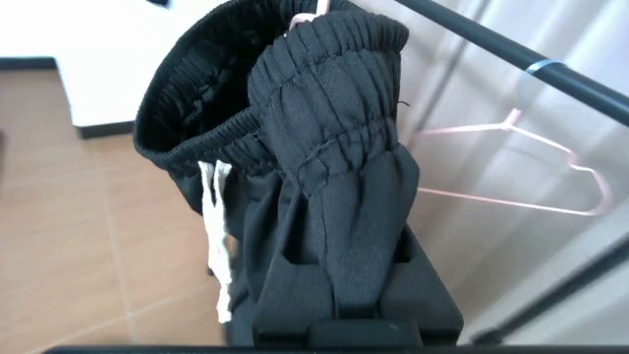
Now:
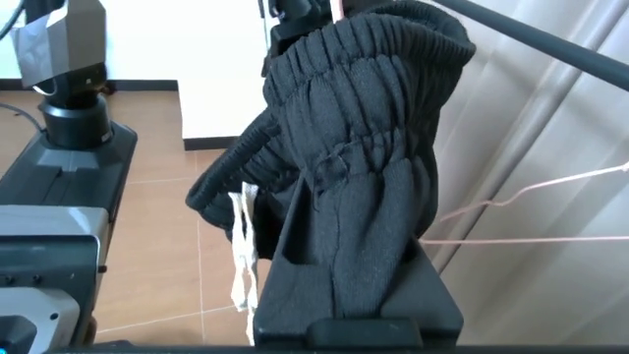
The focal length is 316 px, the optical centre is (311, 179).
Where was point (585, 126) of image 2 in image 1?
[474, 90]
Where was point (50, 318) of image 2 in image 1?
out of view
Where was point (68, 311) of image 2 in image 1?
out of view
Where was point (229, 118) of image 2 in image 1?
[130, 99]
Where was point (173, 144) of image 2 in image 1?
[63, 132]
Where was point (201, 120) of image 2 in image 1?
[96, 103]
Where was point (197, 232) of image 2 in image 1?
[109, 230]
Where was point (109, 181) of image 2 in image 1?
out of view
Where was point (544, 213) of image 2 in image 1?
[447, 170]
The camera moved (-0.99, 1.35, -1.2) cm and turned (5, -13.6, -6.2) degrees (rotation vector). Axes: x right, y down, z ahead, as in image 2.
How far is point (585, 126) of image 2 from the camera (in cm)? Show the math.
In image 1: (474, 90)
Lens distortion: too large to triangulate
Depth: about 62.4 cm
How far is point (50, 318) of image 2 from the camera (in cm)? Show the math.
In image 1: out of view, so can't triangulate
Depth: about 35.5 cm
